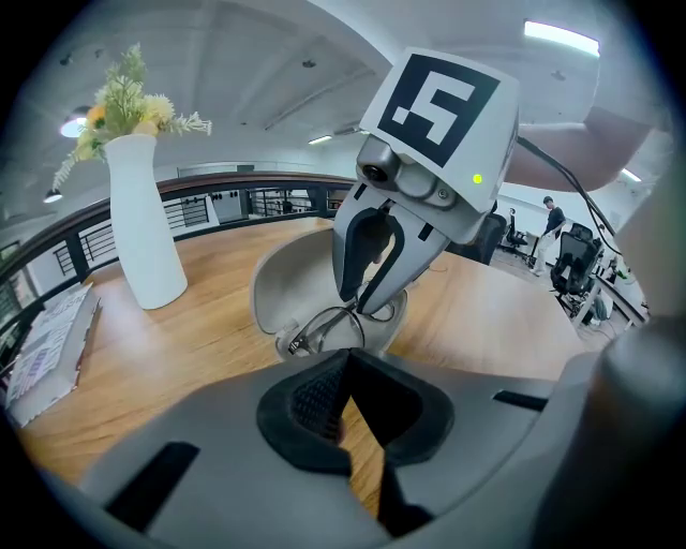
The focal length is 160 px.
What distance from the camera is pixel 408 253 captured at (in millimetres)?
125

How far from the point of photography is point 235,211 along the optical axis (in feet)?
19.955

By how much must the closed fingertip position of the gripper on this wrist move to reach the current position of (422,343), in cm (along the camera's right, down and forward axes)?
(8.2, 2.9, 5.7)

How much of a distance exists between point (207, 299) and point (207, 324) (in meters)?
0.057

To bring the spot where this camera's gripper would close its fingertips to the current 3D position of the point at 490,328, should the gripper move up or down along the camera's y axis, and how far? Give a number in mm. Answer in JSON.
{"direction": "down", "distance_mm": 29}

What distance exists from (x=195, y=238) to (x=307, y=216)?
62.5 centimetres

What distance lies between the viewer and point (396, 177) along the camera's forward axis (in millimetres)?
106

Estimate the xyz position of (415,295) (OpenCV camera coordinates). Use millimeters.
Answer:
(116, 39, 253)

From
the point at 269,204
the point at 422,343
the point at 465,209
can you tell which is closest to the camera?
the point at 465,209

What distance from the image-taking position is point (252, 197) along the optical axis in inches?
212.31

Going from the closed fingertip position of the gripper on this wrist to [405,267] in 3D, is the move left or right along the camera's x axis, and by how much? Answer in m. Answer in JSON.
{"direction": "right", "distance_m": 0.042}

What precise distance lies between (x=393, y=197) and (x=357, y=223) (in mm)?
41

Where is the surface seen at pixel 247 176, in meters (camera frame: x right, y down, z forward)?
(-0.438, -0.431, 0.605)

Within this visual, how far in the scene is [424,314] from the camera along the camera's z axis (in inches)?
8.33

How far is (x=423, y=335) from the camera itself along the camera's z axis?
0.586 feet

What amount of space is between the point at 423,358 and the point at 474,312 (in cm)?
14.2

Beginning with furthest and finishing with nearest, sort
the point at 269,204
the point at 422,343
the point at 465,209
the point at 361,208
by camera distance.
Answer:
the point at 269,204 > the point at 422,343 > the point at 361,208 > the point at 465,209

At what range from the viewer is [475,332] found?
17.7 centimetres

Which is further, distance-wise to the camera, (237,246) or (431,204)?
(237,246)

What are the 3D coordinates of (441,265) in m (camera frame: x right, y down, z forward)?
(0.244, -0.016, 0.374)

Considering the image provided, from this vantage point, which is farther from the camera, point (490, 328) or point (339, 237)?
point (490, 328)

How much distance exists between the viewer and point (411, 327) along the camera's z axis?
7.47 inches

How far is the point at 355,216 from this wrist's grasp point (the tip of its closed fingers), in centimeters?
11.0

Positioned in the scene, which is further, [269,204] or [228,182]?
[269,204]

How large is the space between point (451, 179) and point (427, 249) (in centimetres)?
5.4

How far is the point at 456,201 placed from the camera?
0.099 m

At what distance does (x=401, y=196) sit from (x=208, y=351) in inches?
9.08
